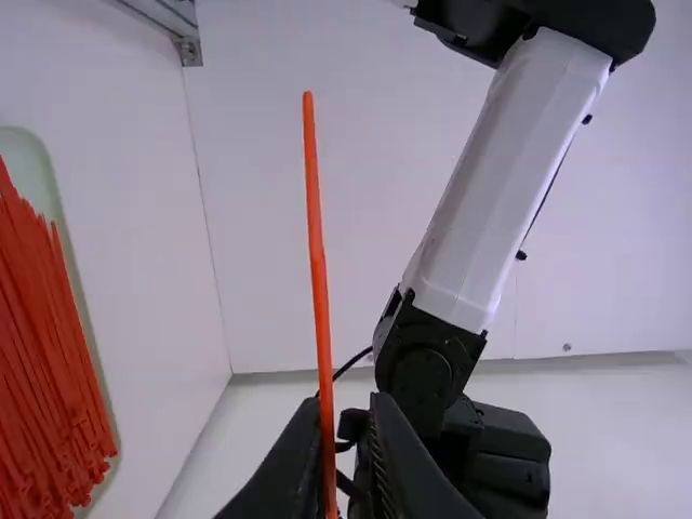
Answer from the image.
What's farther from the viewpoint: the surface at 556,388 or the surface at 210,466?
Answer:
That would be the surface at 556,388.
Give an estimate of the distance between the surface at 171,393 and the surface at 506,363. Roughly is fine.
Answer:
roughly 0.68 m
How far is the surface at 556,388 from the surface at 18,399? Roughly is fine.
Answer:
~0.86 m
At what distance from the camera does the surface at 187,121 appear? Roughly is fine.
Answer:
Roughly 0.76 m from the viewpoint.
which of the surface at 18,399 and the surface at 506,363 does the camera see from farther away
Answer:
Farther: the surface at 506,363
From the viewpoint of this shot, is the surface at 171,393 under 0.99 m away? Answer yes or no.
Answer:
Yes.
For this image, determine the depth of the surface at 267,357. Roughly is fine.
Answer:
I'd estimate 0.91 m.
